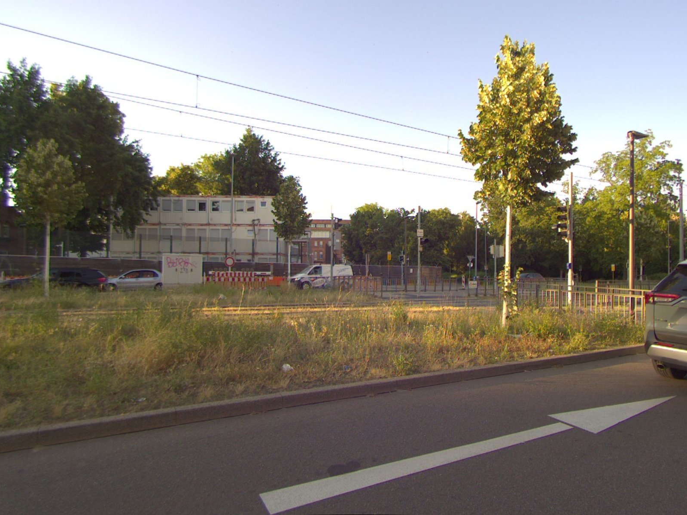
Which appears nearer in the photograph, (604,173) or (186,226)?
(186,226)

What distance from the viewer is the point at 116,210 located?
43.6 meters

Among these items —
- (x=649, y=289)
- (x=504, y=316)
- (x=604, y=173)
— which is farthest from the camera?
(x=604, y=173)

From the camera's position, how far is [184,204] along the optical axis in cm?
4356

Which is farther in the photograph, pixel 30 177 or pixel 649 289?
pixel 30 177

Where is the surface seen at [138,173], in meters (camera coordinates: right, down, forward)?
(-16.23, -6.38, 34.29)

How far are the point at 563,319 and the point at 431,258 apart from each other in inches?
1675

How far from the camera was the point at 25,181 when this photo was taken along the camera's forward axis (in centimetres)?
1635

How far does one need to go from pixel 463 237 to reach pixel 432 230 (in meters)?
29.1

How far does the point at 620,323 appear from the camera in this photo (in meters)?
8.34

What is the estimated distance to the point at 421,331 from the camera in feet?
24.7

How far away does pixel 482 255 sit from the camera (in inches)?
3070

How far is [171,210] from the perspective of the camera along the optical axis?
143 ft

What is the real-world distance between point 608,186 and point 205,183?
65488 millimetres

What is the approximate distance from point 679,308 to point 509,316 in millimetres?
4599

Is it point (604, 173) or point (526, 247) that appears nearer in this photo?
point (526, 247)

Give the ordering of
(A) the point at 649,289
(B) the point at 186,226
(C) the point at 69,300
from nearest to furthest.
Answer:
(A) the point at 649,289 → (C) the point at 69,300 → (B) the point at 186,226

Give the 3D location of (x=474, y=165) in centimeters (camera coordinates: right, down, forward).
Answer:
(295, -198, 938)

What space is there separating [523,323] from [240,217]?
38.4 metres

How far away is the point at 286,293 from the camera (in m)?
19.1

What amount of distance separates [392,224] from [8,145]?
51.5 meters

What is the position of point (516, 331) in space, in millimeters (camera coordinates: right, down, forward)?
(3534, 1442, 8472)

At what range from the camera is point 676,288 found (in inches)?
191
